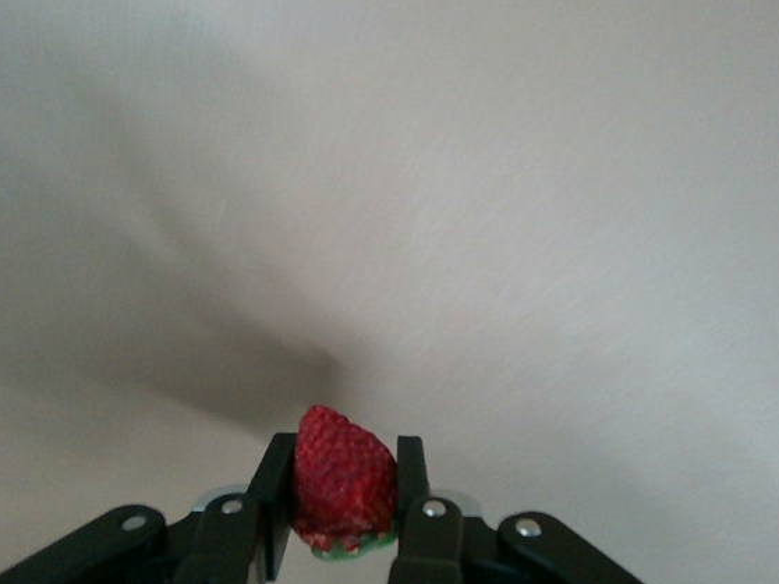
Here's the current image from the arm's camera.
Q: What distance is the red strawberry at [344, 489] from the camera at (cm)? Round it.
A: 13 cm
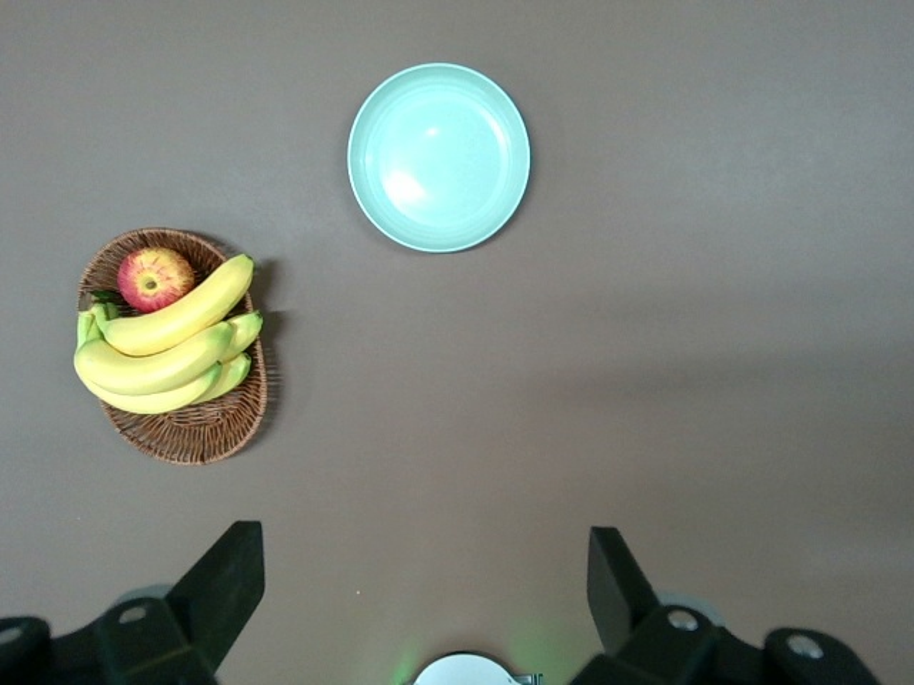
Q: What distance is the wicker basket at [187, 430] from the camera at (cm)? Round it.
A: 68 cm
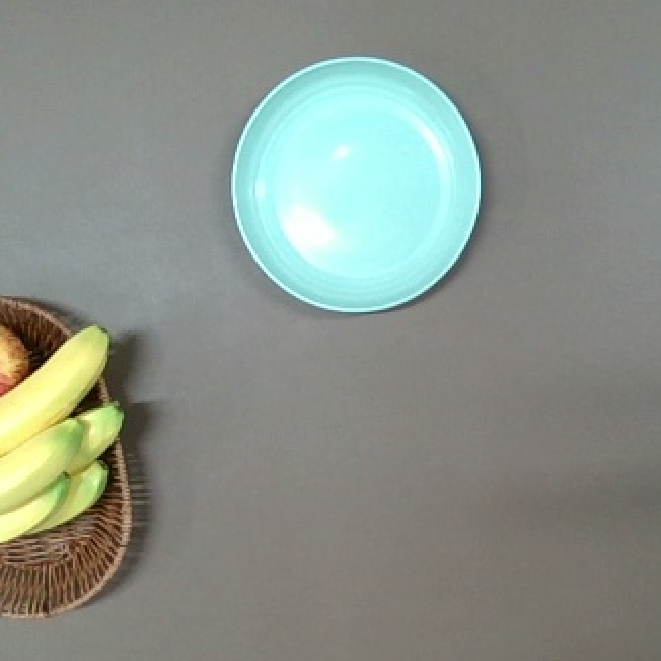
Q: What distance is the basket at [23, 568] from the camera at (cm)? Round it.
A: 70 cm
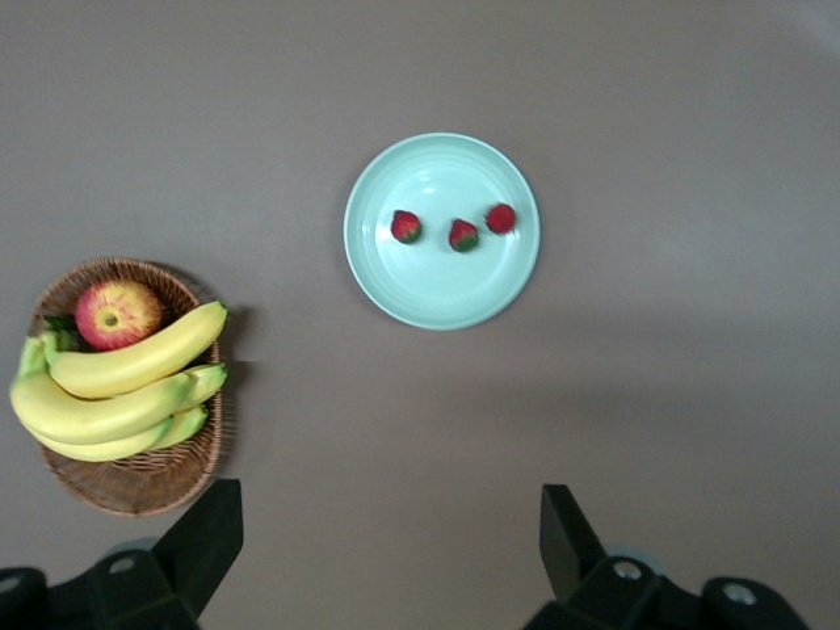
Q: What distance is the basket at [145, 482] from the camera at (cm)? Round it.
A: 57 cm
